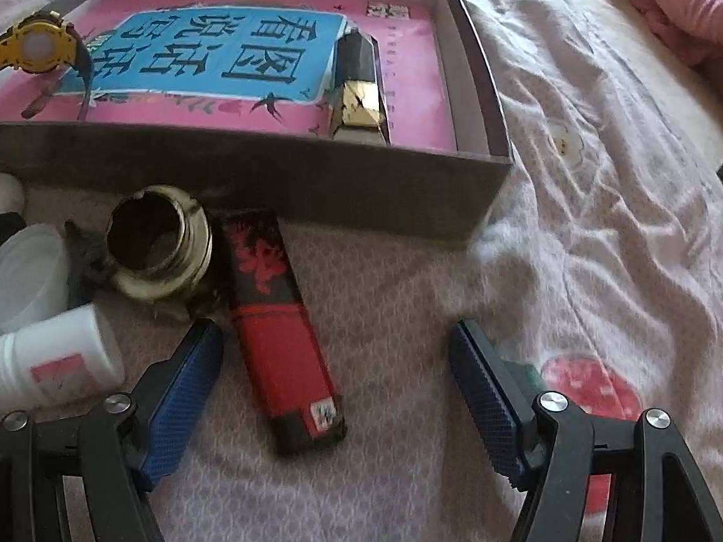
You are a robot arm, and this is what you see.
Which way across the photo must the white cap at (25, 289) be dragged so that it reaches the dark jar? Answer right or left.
right

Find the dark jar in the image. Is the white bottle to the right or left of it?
left

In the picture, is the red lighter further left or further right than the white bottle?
right

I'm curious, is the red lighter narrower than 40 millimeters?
yes

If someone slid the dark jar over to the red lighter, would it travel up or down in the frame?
down

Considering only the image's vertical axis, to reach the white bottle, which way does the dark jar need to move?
down

